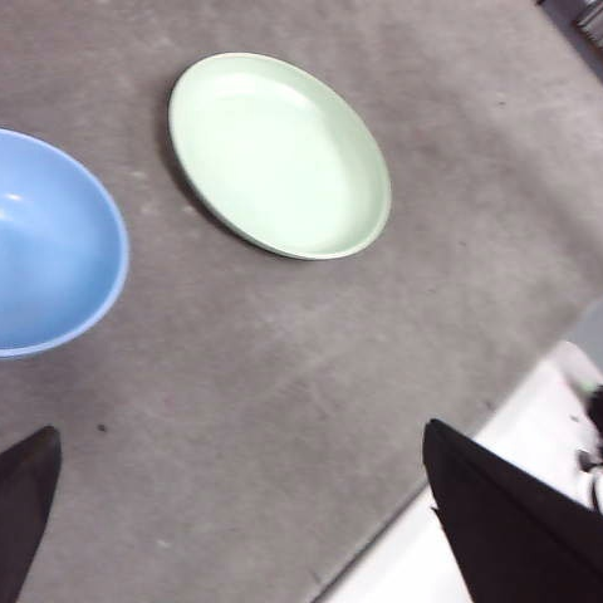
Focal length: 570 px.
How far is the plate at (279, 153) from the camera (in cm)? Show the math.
Physical span ~ 20.1 cm
Edge pixels: (183, 74), (373, 240)
Apparent span = sqrt((373 - 183)**2 + (240 - 74)**2) = 252 px
Distance from the camera = focal length * physical span / apparent span = 570 * 20.1 / 252 = 45.5 cm
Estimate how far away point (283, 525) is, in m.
0.357
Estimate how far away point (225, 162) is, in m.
0.459
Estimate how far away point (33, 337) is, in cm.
31.8
